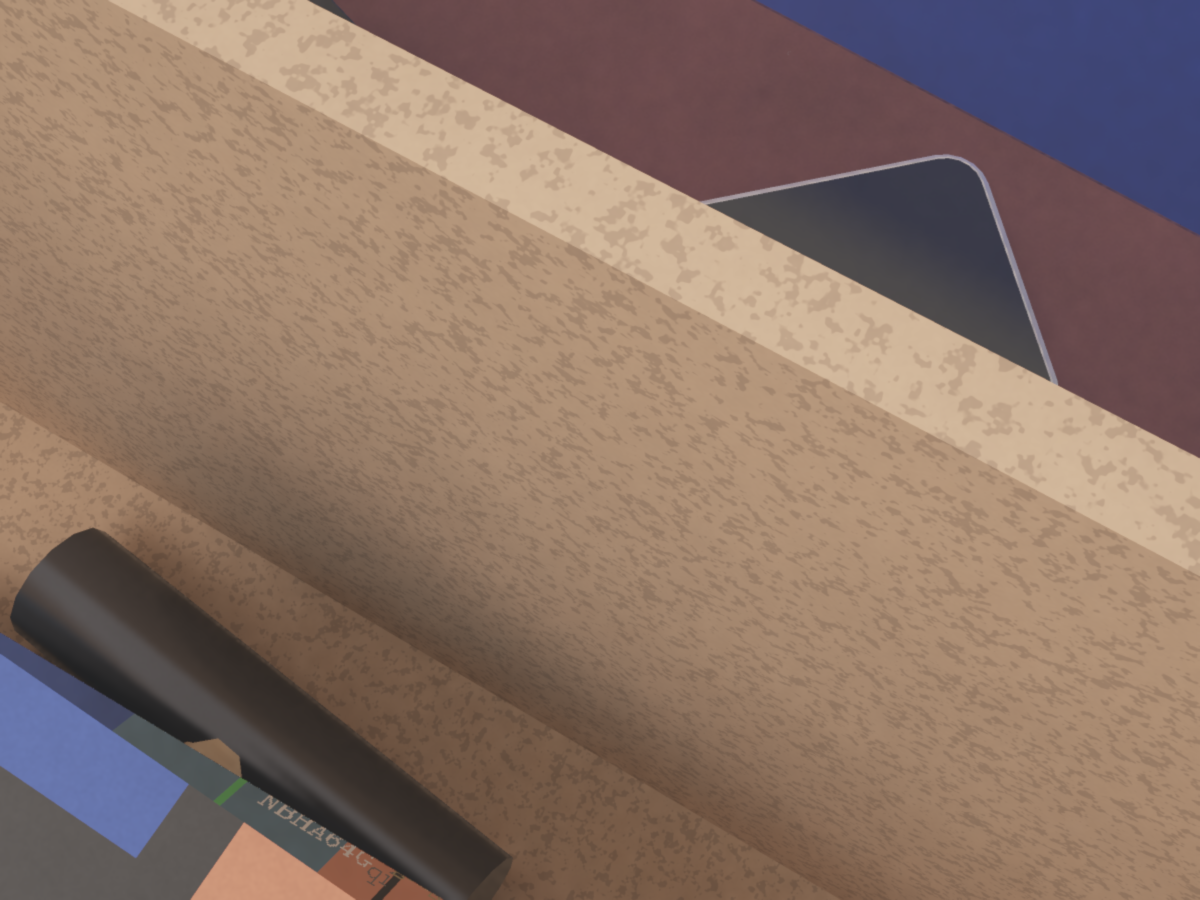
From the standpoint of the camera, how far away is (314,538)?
0.35m

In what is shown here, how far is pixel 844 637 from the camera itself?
0.23 m

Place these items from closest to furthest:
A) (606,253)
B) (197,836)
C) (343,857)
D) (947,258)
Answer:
1. (606,253)
2. (197,836)
3. (343,857)
4. (947,258)

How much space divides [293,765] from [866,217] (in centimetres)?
17.9

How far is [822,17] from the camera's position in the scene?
81.2 centimetres

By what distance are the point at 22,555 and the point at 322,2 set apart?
0.446 ft

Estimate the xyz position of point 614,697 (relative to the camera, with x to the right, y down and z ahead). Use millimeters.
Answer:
(3, 44, 321)

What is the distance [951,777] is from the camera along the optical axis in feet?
0.82

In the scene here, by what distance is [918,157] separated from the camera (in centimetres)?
43.1

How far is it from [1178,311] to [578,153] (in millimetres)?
274

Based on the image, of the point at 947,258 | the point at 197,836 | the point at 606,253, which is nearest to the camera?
the point at 606,253

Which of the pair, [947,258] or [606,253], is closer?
[606,253]

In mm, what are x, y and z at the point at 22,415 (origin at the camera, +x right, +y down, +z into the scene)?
(-129, -8, 403)

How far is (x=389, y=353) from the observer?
0.23 m

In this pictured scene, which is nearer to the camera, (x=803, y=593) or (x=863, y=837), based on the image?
(x=803, y=593)

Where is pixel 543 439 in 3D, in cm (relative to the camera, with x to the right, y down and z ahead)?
(-0.7, -0.1, 22.5)

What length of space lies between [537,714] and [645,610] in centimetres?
11.3

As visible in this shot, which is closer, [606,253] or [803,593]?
[606,253]

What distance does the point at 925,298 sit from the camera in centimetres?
40.6

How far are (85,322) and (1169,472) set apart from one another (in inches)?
7.71

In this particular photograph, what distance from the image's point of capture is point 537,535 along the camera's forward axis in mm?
262

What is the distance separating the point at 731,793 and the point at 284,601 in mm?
110

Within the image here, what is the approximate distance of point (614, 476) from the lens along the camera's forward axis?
0.728 ft
